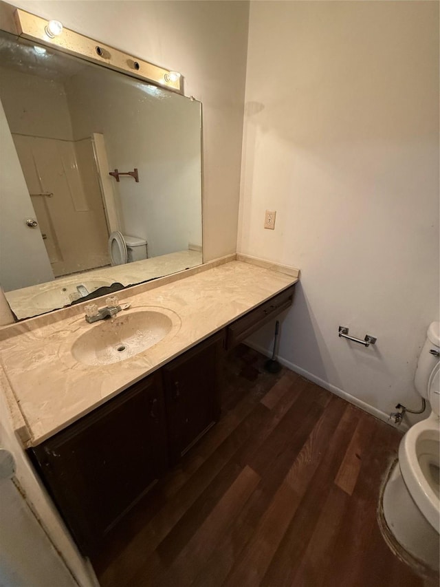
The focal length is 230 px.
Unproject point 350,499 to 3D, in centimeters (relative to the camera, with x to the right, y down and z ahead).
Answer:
(62, 98, 109)

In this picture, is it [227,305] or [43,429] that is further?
[227,305]

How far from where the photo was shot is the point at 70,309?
1.04 metres

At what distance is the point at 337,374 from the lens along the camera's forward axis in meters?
1.58

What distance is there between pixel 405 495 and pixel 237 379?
3.41 feet

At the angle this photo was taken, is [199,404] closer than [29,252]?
No

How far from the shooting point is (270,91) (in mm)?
1353

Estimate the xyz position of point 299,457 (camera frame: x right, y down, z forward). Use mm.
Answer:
(434, 897, 1256)

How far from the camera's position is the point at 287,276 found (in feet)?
5.16

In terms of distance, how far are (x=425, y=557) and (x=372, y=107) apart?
194 centimetres

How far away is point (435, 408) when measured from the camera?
1076mm

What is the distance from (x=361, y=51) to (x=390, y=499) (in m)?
2.05

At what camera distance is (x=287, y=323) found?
1.75m

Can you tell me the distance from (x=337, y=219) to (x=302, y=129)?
0.54 m

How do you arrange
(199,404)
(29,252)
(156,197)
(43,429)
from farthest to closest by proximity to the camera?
(156,197) → (199,404) → (29,252) → (43,429)

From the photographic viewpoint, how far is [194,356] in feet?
3.11

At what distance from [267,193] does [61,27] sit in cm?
117

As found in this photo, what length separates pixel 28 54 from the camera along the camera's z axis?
796 millimetres

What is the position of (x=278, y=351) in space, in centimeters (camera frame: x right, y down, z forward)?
(48, 48, 190)

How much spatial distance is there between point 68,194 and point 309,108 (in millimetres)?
1286

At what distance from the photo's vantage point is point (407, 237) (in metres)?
1.10

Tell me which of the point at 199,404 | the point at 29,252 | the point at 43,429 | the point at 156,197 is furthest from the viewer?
the point at 156,197

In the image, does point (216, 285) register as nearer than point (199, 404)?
No
